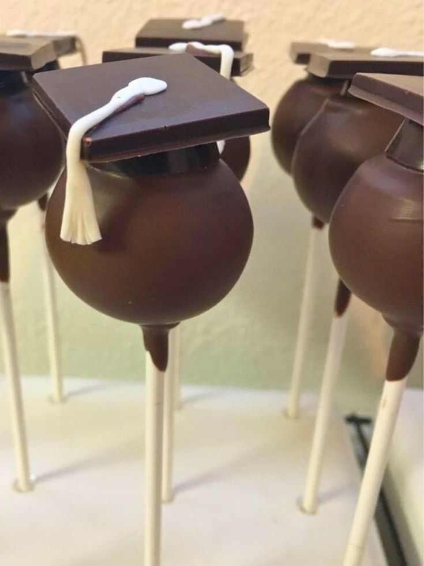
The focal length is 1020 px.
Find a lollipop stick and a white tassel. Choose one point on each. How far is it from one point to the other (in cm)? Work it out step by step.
Lollipop stick: at (326, 398), depth ~ 29.0 cm
White tassel: at (77, 170), depth ~ 19.5 cm
Gap across the image ~ 7.9 cm
Depth gap = 29.0 - 19.5 = 9.5 cm
Distance = sqrt(gap across the image**2 + depth gap**2) = sqrt(7.9**2 + 9.5**2) = 12.4 cm
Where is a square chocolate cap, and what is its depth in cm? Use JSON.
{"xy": [156, 114], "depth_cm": 20.1}
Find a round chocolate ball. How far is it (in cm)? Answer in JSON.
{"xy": [157, 239], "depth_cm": 20.0}
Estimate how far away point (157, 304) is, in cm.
20.7
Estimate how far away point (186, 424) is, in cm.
33.8
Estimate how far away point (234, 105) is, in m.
0.206
